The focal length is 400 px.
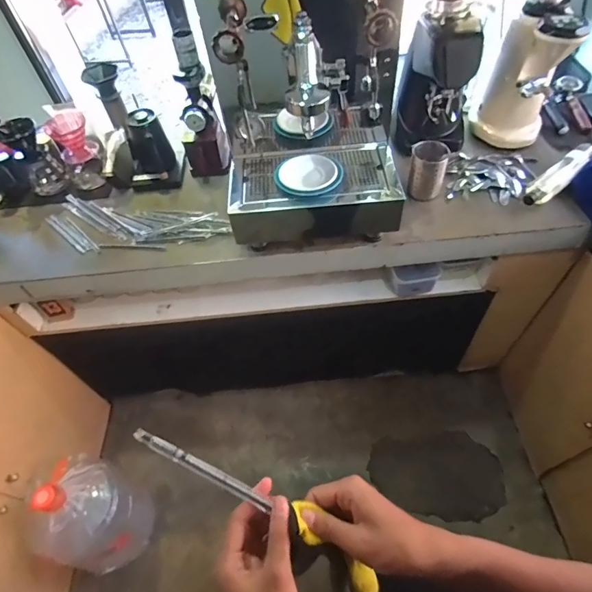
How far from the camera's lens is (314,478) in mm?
1488

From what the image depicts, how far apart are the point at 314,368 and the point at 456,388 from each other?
66.1 centimetres

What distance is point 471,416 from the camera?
1693 millimetres

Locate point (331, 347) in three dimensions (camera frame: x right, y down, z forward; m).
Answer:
(0.173, 0.252, 1.940)

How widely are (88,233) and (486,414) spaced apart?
5.454ft

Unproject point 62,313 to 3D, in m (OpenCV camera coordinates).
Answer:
(-0.748, 0.056, 1.279)

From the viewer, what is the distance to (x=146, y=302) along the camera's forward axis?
1.304 m

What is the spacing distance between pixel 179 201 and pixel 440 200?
2.515ft

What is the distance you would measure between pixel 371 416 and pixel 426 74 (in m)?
1.297

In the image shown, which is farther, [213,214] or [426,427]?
[426,427]

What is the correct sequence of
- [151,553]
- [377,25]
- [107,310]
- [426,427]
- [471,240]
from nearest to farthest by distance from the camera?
[377,25], [471,240], [107,310], [151,553], [426,427]

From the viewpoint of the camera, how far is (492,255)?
3.570 ft

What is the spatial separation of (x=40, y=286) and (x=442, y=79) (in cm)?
126.7

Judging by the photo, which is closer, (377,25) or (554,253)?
(377,25)

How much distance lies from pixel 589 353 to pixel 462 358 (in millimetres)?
592

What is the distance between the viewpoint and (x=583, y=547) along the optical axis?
4.046 ft

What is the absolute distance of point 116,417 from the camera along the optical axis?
1.722m

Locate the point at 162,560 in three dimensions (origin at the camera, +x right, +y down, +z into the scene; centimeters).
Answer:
(-48.3, 96.0, 145.1)

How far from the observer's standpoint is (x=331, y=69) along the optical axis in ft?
2.927

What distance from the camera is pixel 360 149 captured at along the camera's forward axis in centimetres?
101.7

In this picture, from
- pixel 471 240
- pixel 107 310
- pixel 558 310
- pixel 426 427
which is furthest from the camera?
pixel 426 427

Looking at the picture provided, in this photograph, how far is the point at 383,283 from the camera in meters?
1.251

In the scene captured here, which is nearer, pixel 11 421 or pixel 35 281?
pixel 35 281
